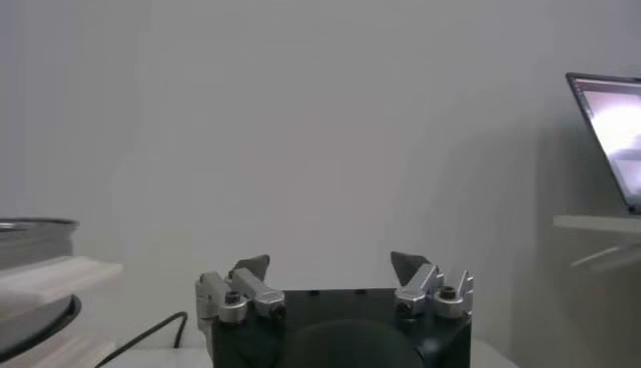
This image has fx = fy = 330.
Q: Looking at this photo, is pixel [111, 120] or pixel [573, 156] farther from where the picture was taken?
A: pixel [573, 156]
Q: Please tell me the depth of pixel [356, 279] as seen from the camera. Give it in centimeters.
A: roughly 58.1 cm
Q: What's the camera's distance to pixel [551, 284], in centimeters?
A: roughly 65.6 cm
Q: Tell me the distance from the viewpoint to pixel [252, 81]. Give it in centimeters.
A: roughly 56.1 cm
